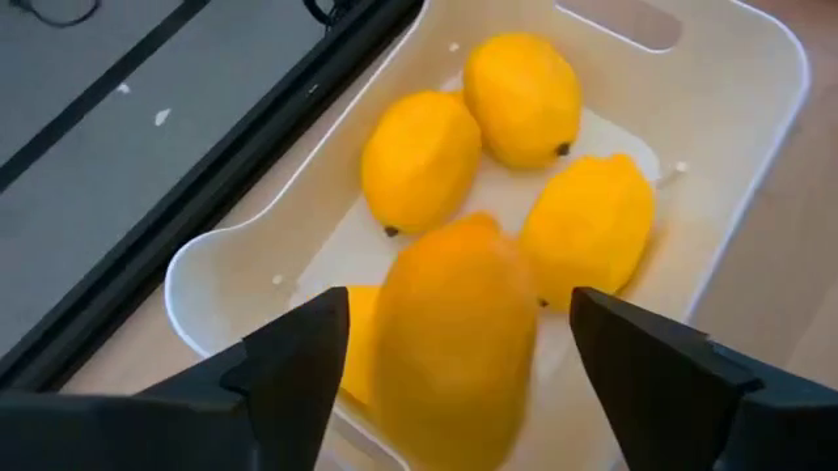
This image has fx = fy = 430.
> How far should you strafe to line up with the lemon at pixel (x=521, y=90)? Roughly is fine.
right by 31 mm
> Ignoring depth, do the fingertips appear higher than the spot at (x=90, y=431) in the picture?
yes
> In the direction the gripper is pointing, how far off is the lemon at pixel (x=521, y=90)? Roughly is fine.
around 93 mm
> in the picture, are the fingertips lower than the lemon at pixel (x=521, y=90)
yes
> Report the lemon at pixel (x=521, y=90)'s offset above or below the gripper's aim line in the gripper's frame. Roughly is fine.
up by 53 mm
